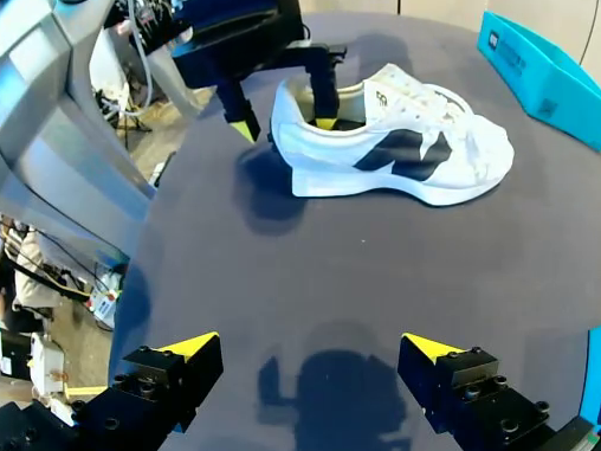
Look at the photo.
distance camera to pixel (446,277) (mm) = 213
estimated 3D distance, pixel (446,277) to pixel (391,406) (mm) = 136
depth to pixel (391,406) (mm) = 169
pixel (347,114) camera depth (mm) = 253
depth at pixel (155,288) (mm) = 264
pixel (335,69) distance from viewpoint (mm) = 413
